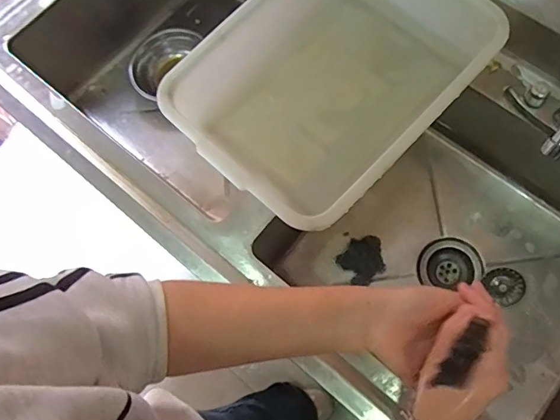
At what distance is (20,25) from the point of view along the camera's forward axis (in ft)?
2.640

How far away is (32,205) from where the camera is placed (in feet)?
5.750

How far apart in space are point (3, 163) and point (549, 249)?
1.638 meters

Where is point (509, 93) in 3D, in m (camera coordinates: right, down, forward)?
(0.340, -0.172, 0.639)

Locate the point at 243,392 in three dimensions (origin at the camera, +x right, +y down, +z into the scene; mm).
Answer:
(-87, 475, 1233)

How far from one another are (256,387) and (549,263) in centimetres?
80.9

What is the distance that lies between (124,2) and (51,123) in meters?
0.289

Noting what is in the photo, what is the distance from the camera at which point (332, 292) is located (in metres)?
0.405

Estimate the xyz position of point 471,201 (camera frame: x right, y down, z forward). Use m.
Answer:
(0.344, -0.016, 0.786)

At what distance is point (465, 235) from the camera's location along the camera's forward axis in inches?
30.51

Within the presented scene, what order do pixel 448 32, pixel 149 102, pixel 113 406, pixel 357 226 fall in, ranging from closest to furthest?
pixel 113 406 → pixel 448 32 → pixel 357 226 → pixel 149 102

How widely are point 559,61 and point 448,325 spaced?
492mm

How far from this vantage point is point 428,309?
398mm

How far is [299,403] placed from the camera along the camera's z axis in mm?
1205

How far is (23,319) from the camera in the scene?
28.9cm

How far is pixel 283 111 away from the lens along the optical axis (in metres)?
0.691

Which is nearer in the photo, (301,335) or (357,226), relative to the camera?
(301,335)

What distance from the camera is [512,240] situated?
75.5cm

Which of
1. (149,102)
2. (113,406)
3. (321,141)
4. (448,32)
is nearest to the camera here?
(113,406)

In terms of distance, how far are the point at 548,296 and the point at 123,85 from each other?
0.883 meters

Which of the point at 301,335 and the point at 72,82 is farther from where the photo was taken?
the point at 72,82

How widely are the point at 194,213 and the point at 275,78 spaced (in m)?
0.230

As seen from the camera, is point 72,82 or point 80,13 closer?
point 80,13
